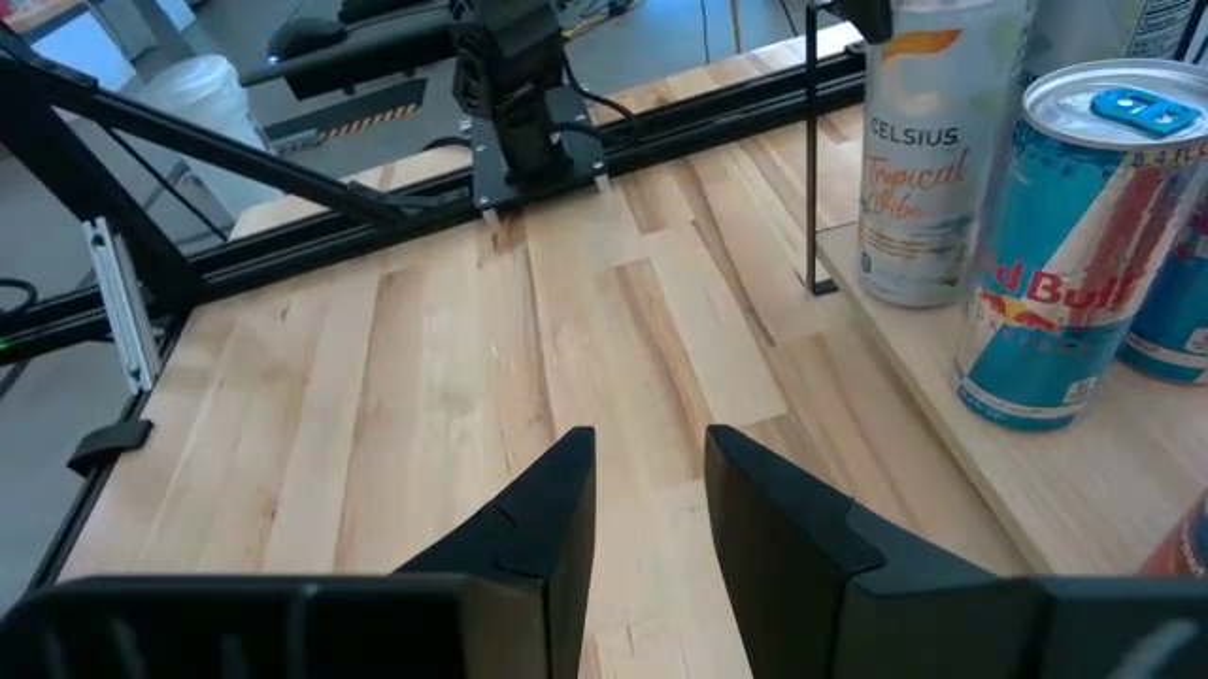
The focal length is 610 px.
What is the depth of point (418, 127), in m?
2.900
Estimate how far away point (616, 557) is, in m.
0.311
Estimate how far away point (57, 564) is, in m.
0.396
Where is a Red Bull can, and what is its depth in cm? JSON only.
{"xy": [1163, 349], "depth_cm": 24.8}
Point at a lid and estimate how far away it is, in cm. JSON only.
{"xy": [1118, 102], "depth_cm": 18.4}
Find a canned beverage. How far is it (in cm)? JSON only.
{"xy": [1097, 191], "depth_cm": 17.9}
